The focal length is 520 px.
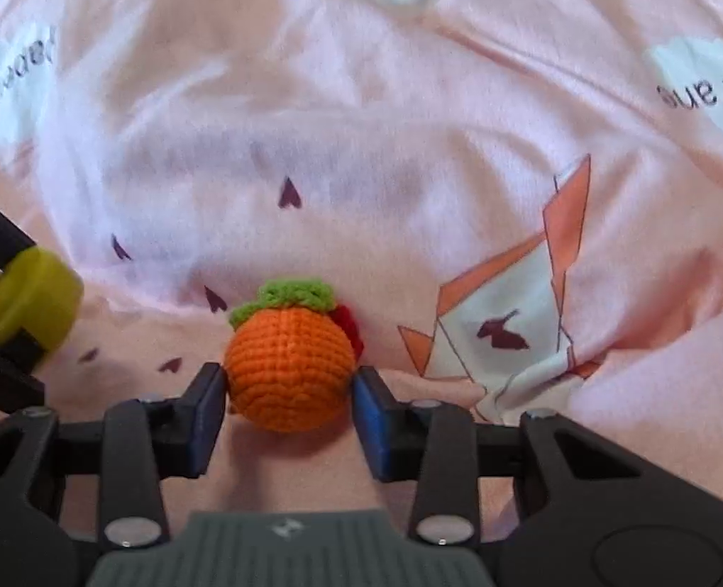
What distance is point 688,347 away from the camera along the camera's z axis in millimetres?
139

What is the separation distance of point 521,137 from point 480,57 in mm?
72

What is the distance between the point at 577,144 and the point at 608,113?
0.170 ft

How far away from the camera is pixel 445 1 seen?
31.9 centimetres

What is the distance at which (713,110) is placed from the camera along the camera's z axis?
25.3 cm

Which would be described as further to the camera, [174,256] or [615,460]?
[174,256]

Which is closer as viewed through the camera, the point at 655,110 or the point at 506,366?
the point at 506,366

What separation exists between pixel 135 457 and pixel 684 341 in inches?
6.01

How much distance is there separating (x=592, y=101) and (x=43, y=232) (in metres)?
0.322

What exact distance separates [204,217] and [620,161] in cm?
18.1

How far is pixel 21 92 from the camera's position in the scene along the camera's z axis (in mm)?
295

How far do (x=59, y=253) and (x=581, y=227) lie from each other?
27.1 centimetres

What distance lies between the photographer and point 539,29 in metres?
0.292

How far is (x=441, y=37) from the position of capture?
27.9 centimetres

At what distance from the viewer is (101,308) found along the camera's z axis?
23.9 cm

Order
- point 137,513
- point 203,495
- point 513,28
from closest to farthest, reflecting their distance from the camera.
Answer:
point 137,513 → point 203,495 → point 513,28

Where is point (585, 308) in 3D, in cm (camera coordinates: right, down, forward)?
(8.2, 0.7, 18.3)

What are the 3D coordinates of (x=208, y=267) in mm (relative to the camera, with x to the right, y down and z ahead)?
(-66, -11, 223)

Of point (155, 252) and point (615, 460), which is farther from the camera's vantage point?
point (155, 252)

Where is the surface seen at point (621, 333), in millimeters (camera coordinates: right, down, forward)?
(92, 15, 173)

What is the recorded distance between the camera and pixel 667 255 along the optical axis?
17.3cm

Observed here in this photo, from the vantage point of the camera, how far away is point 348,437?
17.8cm

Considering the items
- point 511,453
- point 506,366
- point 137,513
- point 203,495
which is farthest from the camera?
point 506,366
